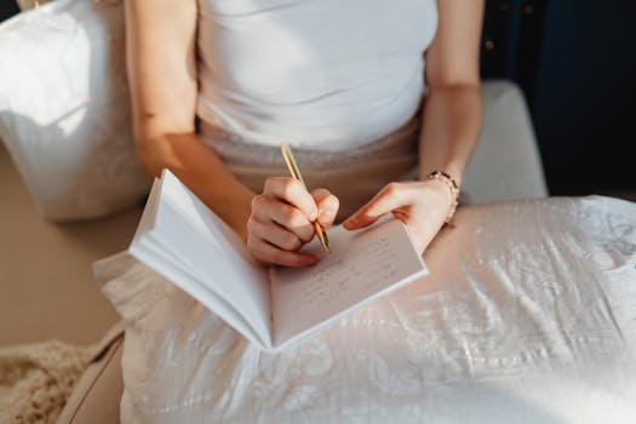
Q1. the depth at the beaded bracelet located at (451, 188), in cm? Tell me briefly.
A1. Roughly 98.9 centimetres.

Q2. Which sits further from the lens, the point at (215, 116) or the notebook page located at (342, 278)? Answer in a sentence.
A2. It's the point at (215, 116).

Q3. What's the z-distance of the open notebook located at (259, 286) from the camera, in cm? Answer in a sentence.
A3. I'd say 86.7 centimetres.

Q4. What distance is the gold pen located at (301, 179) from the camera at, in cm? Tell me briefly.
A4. Somewhere near 88.4 centimetres.

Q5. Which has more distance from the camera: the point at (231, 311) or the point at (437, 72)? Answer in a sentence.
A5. The farther one is the point at (437, 72).

